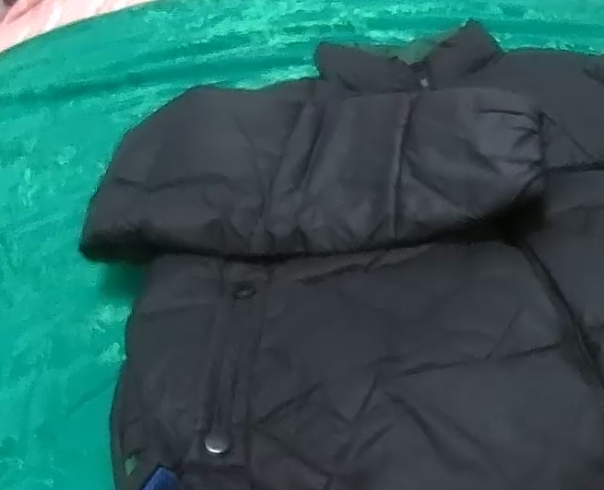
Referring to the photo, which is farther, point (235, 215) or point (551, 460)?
point (235, 215)

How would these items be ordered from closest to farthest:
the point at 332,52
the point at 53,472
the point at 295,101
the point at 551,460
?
the point at 551,460 → the point at 53,472 → the point at 295,101 → the point at 332,52

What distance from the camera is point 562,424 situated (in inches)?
10.09

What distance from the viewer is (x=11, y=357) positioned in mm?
439

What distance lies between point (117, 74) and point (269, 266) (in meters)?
0.603

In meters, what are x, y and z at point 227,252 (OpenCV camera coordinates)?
(-0.056, 0.005, 0.422)

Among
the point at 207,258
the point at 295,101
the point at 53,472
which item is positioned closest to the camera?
the point at 53,472

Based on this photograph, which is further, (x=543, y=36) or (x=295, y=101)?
(x=543, y=36)

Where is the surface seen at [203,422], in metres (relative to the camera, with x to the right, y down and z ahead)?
(-0.059, 0.099, 0.312)

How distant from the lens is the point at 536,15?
2.804 feet

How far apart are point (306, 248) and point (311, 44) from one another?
527 mm

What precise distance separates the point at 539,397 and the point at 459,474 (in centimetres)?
6.2

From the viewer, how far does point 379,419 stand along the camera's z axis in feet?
0.915

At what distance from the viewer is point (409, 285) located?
35.8cm

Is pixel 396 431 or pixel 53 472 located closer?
pixel 396 431

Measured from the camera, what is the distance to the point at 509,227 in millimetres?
385

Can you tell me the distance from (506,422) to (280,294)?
17.7 cm

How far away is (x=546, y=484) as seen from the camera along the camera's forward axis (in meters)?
0.237

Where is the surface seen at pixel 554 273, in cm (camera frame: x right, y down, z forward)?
(15.8, 1.6, 33.5)

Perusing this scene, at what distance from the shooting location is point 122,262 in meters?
0.475

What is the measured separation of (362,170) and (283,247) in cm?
8.2

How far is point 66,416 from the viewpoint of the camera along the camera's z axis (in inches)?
15.07

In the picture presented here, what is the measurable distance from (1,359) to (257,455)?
0.283 metres
